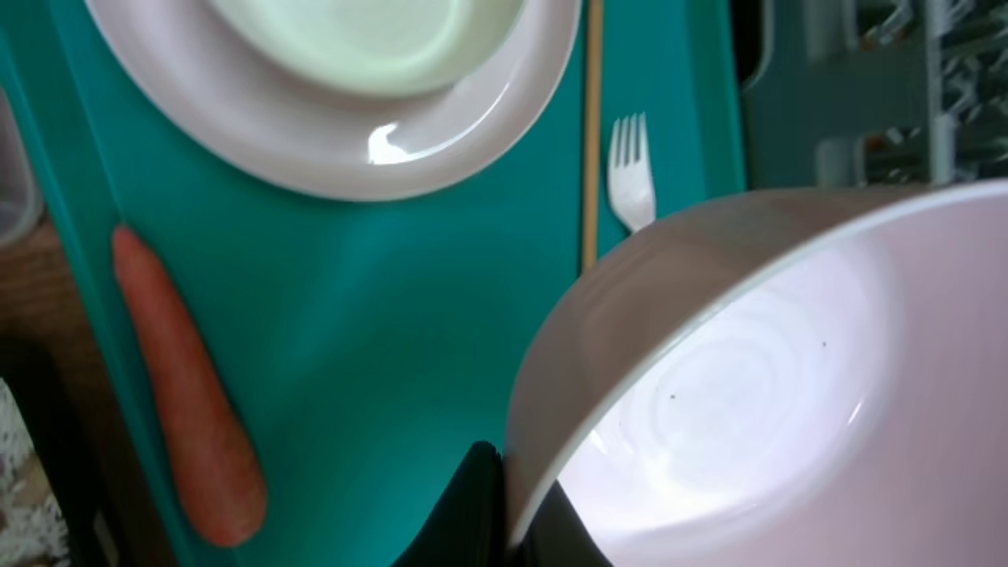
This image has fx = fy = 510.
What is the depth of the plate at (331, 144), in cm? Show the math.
Actual size ≈ 15.0 cm
Edge pixels: (155, 100), (547, 100)
Size in pixels = 547 - 155 = 392 px
Distance from the camera = focal length · actual size / size in pixels = 510 · 15.0 / 392 = 19.5 cm
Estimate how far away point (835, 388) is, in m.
0.11
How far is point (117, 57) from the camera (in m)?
0.17
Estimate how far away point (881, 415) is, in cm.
11.2
